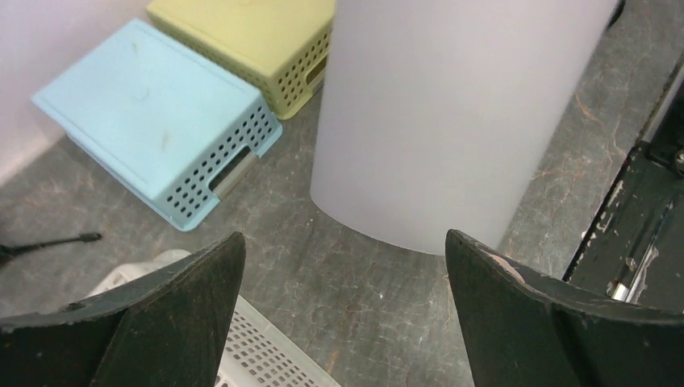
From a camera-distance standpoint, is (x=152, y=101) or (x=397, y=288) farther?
(x=152, y=101)

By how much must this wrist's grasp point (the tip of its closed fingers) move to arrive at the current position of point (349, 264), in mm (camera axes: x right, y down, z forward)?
(5, 69, 286)

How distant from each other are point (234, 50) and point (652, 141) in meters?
0.592

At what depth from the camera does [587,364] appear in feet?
0.201

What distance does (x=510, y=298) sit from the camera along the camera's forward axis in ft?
0.293

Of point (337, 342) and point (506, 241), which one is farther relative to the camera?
point (506, 241)

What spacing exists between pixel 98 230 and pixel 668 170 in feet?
2.539

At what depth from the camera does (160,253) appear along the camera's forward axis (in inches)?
17.91

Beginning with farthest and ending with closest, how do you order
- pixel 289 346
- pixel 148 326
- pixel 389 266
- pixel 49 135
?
pixel 49 135 > pixel 389 266 > pixel 289 346 > pixel 148 326

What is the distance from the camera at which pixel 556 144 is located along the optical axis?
48.8cm

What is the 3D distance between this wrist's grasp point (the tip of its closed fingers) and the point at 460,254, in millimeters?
48

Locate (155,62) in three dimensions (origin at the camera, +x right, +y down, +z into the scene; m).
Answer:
(-0.269, -0.185, 0.484)

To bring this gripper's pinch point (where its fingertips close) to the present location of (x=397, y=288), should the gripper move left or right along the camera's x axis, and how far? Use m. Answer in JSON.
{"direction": "right", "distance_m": 0.062}

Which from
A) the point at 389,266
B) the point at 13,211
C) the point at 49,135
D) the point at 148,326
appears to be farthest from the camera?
the point at 49,135

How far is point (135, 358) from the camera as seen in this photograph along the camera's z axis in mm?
72

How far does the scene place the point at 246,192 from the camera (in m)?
0.485

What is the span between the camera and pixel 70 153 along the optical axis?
53.1 cm

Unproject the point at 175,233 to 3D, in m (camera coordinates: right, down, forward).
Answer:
(-0.231, 0.052, 0.466)

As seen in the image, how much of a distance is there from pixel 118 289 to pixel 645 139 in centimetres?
62.5

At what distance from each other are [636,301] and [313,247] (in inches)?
14.90

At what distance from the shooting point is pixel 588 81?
53.0cm

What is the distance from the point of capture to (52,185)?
0.509 m

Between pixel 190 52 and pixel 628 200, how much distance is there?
0.622 meters

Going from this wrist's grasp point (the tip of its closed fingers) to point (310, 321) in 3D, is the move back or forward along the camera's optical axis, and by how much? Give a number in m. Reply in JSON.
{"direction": "forward", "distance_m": 0.261}

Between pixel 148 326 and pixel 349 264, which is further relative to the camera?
pixel 349 264

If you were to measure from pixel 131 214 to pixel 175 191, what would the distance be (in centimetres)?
11.9

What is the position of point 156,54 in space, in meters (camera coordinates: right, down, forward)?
(-0.271, -0.199, 0.491)
